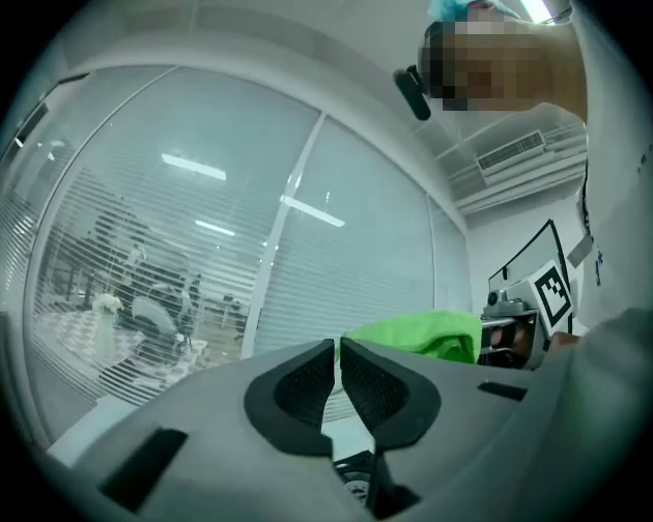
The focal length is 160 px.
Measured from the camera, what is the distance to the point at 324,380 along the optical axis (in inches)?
3.36

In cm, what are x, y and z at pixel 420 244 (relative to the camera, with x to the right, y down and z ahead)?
(64.9, -11.2, 98.1)

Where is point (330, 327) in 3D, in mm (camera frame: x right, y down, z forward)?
(13, 260, 577)

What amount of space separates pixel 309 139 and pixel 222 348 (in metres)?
0.979

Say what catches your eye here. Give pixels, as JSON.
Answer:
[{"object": "cloth", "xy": [420, 334]}]

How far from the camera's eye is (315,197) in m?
0.656

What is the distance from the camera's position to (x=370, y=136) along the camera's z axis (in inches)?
37.92

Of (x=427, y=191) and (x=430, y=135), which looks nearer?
(x=427, y=191)

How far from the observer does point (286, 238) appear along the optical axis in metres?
0.563

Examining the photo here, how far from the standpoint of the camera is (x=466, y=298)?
1.320m

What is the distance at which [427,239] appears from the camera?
104.6 centimetres

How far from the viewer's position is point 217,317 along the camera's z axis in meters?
0.403

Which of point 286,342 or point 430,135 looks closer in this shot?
point 286,342

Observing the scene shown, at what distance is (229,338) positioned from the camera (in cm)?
40.7

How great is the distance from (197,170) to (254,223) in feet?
1.015

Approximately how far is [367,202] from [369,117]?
967 mm

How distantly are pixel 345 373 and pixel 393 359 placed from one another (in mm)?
42

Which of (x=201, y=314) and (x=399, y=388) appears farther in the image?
(x=201, y=314)
